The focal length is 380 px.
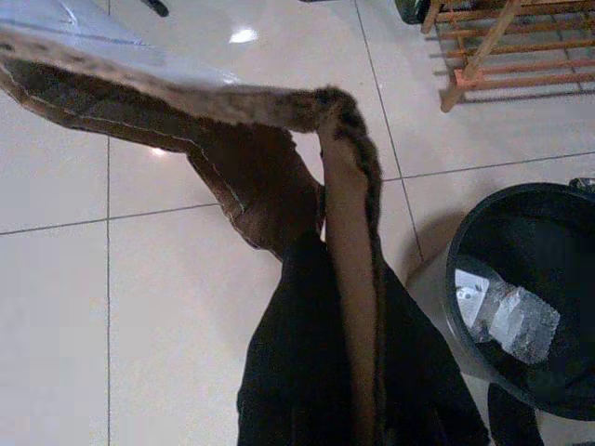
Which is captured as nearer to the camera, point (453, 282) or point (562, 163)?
point (453, 282)

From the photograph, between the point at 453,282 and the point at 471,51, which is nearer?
the point at 453,282

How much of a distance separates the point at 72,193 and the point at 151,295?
0.245 metres

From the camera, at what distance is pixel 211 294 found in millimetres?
636

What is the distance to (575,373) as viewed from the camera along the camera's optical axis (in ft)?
1.525

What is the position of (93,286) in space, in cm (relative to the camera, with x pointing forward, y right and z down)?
(63.9, -35.3, 11.0)

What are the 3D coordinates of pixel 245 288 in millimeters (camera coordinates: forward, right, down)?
(639, -92, 113)

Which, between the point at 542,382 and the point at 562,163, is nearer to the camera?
the point at 542,382

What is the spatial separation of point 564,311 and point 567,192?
8.19 inches

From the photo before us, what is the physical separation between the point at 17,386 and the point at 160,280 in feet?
0.883

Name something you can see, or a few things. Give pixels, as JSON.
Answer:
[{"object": "brown cardboard strip", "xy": [232, 158]}]

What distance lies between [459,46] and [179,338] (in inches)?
30.97

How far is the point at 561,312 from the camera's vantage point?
1.795 feet

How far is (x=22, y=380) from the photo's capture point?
59.7cm

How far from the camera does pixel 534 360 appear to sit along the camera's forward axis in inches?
21.32

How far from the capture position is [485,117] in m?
0.737

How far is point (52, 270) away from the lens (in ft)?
2.117

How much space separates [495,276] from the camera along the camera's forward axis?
619 mm
